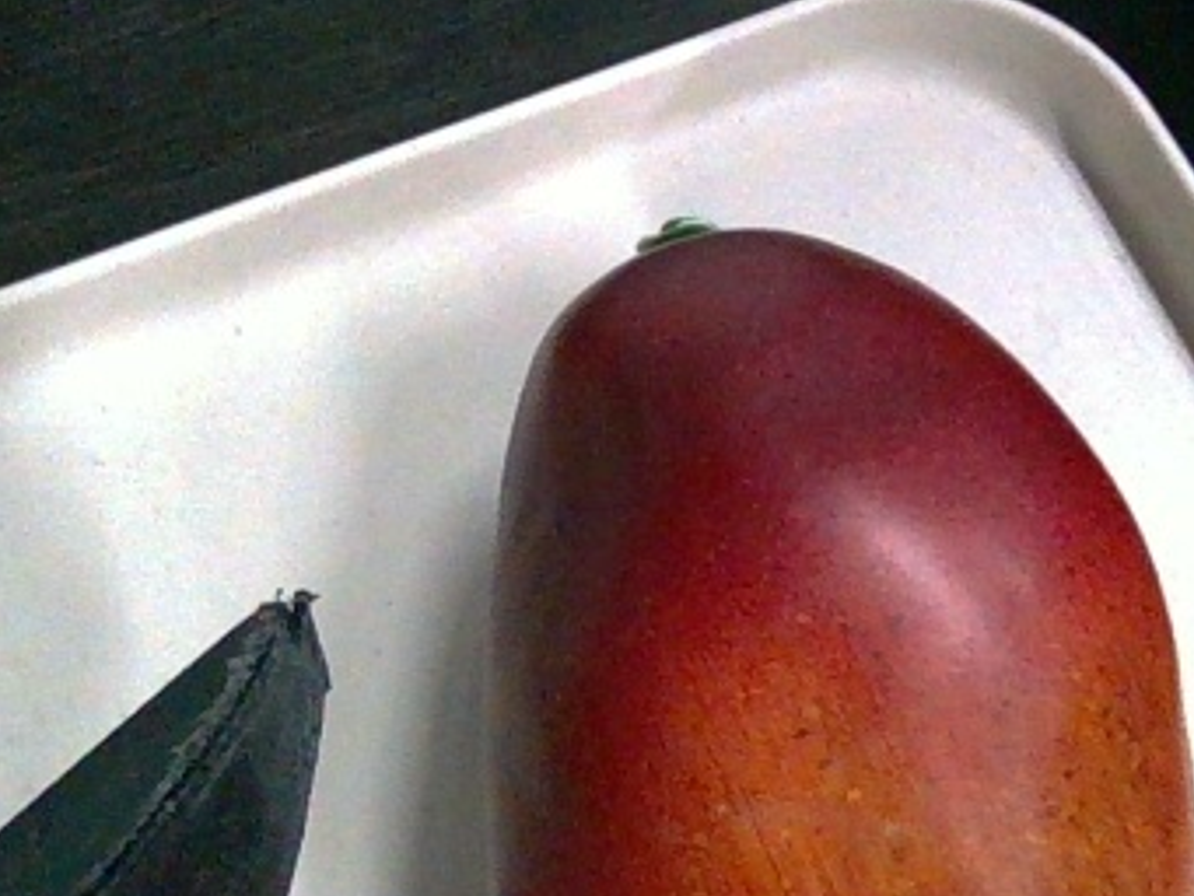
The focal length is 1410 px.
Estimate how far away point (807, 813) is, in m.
0.101
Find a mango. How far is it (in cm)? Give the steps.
Location: (831, 687)
Opposite edges: (505, 668), (1178, 668)
Apparent span = 1178 - 505 = 673 px
True span ≈ 5.5 cm
Distance = focal length × true span / apparent span = 1410 × 5.5 / 673 = 11.5 cm
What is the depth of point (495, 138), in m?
0.186
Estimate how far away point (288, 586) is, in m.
0.167
